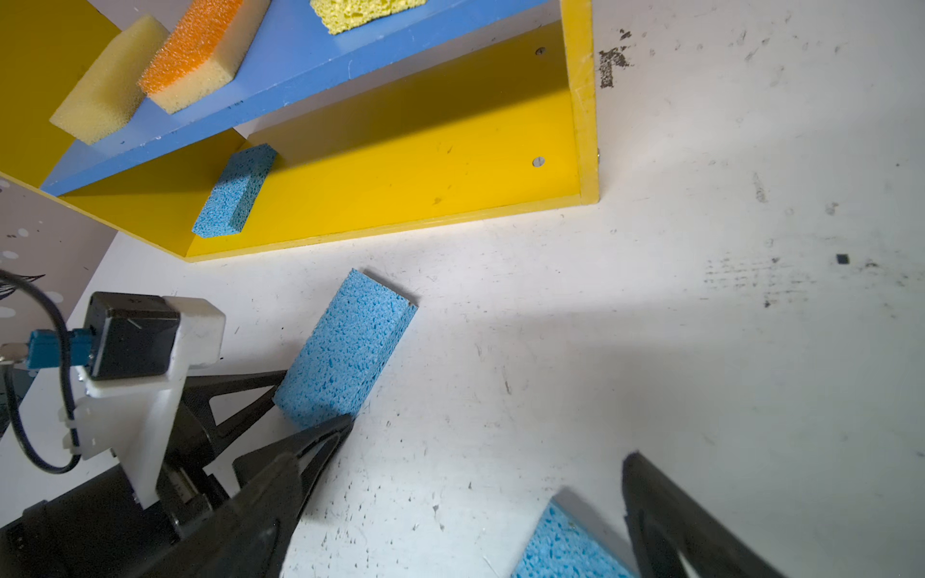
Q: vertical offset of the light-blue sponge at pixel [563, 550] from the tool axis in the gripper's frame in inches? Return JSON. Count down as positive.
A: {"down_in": 3.5}
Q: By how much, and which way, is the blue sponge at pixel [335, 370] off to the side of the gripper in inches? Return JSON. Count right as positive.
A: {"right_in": -3.9}
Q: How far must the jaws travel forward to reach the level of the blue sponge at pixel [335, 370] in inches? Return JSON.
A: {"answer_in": 5.4}
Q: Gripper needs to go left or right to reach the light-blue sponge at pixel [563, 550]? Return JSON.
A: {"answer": "right"}
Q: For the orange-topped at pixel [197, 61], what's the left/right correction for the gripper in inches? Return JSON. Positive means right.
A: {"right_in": -6.6}
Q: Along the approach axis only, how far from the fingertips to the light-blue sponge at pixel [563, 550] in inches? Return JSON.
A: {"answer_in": 1.0}
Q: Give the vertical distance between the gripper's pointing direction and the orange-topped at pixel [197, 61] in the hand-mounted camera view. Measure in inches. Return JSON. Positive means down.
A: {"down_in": -4.5}
